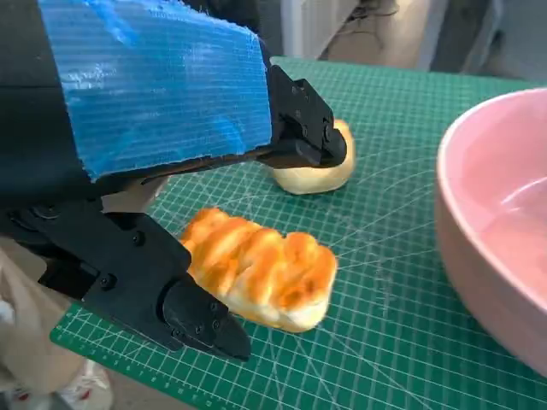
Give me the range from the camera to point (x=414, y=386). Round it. 19 cm
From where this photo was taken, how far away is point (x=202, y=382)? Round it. 20 cm
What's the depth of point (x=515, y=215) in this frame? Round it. 25 cm
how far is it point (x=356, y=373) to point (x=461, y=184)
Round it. 14 cm
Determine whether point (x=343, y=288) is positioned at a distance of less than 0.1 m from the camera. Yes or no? No
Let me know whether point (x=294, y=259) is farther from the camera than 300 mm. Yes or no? No
